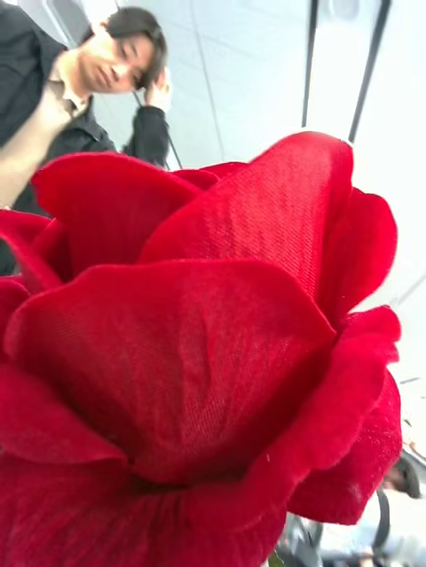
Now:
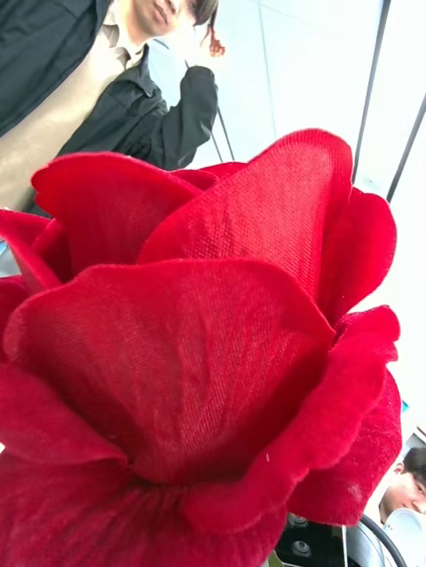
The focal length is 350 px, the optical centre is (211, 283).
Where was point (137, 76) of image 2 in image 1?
[84, 123]
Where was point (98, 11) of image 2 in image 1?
[44, 69]
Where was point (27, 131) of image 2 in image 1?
out of view
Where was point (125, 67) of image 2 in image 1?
[72, 116]
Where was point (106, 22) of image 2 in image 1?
[51, 78]
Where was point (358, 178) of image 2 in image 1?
hidden
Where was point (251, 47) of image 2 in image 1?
[198, 80]
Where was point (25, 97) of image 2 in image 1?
out of view
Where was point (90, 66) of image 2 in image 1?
[39, 118]
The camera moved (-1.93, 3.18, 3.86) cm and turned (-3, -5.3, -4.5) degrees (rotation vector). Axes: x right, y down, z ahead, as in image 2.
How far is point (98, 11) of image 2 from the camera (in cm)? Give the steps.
Same point in image 1: (44, 69)
Lens distortion: too large to triangulate
Estimated depth ≈ 69.2 cm
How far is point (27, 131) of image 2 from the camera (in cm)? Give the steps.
Same point in image 1: out of view, so can't triangulate
Estimated depth ≈ 67.7 cm
